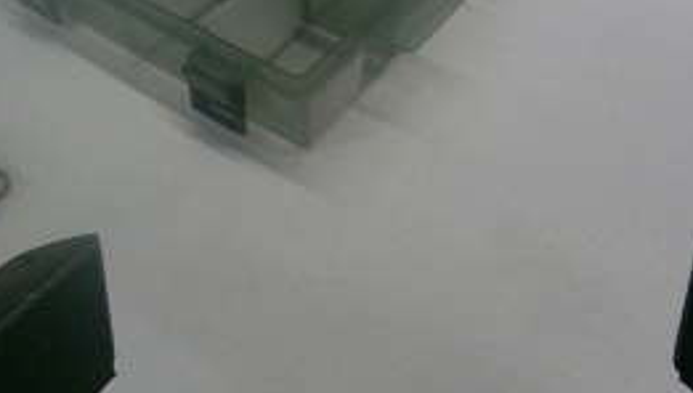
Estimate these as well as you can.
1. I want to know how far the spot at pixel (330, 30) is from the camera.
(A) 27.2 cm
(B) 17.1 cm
A
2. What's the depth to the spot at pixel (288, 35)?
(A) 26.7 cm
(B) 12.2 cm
A
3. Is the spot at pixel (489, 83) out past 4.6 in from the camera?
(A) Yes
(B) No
A
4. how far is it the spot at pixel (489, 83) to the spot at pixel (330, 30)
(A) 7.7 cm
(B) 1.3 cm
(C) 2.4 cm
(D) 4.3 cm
A
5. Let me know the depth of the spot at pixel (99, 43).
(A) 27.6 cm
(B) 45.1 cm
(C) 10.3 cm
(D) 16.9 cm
A
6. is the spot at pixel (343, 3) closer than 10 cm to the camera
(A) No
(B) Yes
A
